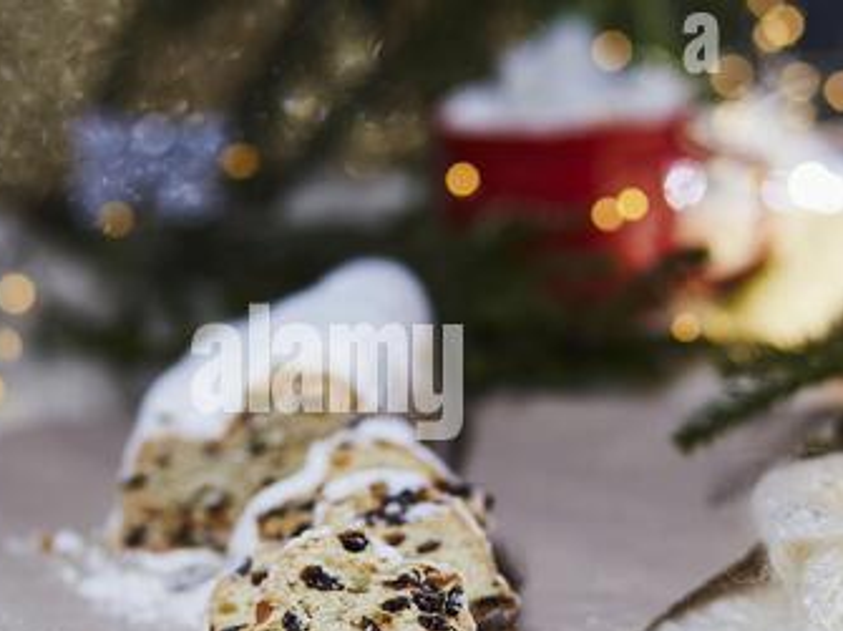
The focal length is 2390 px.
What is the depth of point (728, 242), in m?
0.917
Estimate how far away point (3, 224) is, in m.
0.938
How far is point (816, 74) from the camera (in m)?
1.101
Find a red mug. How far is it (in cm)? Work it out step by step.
Position in the image: (575, 184)
Endpoints: (441, 164), (675, 212)
Span in pixels = √((675 − 441)² + (212 − 164)²) = 239 px
True span ≈ 8.7 cm
Distance = focal length × true span ÷ span in pixels = 2390 × 8.7 ÷ 239 = 87.0 cm
